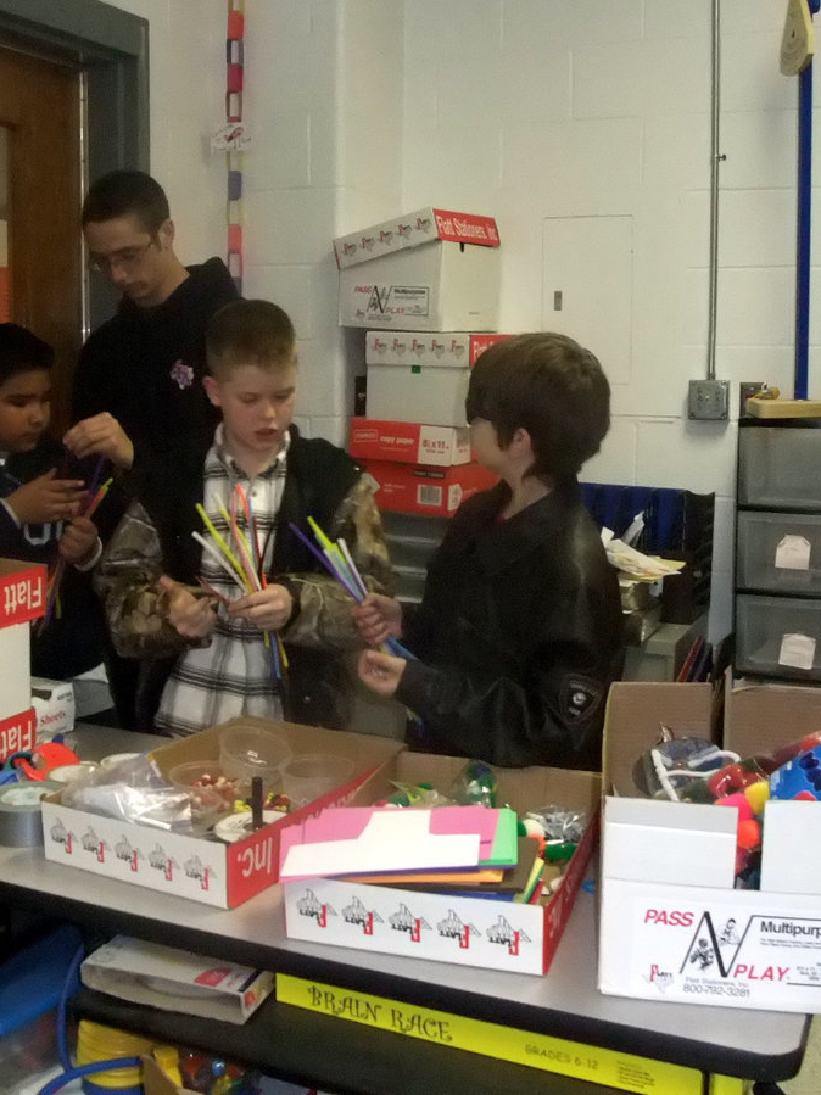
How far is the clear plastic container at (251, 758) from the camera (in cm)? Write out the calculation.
Opposite edges: (218, 754), (292, 754)
True size: about 10.3 cm
Apparent size = 292 - 218 = 74 px
Focal length: about 1280 px
Depth = focal length * true size / apparent size = 1280 * 10.3 / 74 = 178.2 cm
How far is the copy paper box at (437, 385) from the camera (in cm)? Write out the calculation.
Opposite edges: (366, 333), (510, 335)
True size: about 37.7 cm
Apparent size = sqrt((510 - 366)^2 + (335 - 333)^2) = 144 px
Depth = focal length * true size / apparent size = 1280 * 37.7 / 144 = 335.1 cm
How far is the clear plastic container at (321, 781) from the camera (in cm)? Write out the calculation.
Opposite edges: (284, 796), (349, 759)
True size: about 10.1 cm
Apparent size = sqrt((349 - 284)^2 + (796 - 759)^2) = 75 px
Depth = focal length * true size / apparent size = 1280 * 10.1 / 75 = 172.4 cm
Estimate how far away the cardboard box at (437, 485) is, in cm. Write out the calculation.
Opposite edges: (373, 478), (497, 480)
True size: about 32.7 cm
Apparent size = sqrt((497 - 373)^2 + (480 - 478)^2) = 124 px
Depth = focal length * true size / apparent size = 1280 * 32.7 / 124 = 337.5 cm
